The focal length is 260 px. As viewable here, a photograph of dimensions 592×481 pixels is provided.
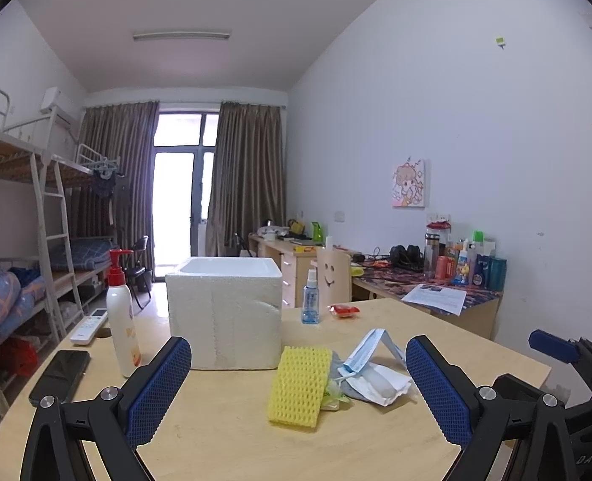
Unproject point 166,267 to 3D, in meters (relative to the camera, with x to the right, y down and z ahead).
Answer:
(-1.965, 0.383, 3.586)

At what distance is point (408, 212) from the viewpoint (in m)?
1.555

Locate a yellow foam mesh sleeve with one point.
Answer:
(299, 385)

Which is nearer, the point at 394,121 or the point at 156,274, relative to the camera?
the point at 394,121

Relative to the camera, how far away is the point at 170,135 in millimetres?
3437

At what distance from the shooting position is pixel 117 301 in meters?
0.306

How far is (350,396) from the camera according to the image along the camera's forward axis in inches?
12.55

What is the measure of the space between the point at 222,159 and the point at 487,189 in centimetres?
337.4

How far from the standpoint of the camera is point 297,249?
1.965 meters

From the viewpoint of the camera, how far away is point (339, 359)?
422 mm

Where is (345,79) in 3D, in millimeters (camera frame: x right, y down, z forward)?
(482, -1624, 2223)

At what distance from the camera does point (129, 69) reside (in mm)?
2475

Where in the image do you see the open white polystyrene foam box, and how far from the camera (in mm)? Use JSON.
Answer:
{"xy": [225, 312], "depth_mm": 365}

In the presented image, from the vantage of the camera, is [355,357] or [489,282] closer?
[355,357]

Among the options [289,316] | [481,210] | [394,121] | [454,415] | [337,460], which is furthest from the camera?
[394,121]

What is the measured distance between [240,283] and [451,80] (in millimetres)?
1592

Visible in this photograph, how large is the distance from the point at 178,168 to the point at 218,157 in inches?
25.04

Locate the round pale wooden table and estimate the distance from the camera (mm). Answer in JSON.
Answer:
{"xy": [254, 466], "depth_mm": 188}

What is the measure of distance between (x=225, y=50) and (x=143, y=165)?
195.1cm

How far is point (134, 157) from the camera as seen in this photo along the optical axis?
3.080m
